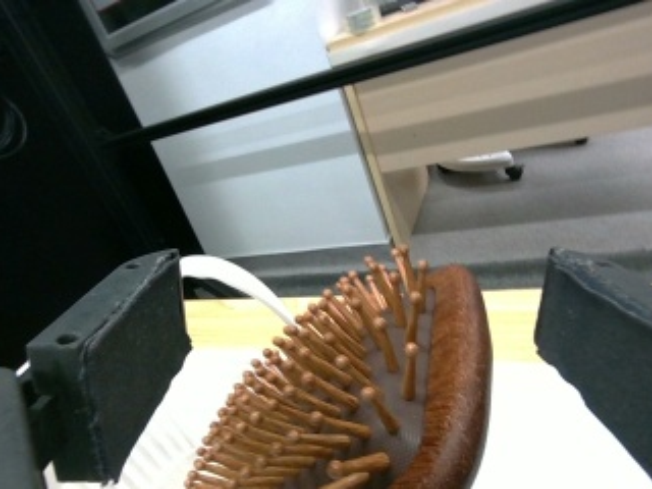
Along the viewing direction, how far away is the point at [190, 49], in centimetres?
134.0 centimetres
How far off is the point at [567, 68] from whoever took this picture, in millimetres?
1071 millimetres
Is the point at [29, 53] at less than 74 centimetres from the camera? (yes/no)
No
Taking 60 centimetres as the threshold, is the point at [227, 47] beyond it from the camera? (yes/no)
Yes
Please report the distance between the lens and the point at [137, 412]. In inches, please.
3.2 inches
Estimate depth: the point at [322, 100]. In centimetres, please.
130.2 centimetres
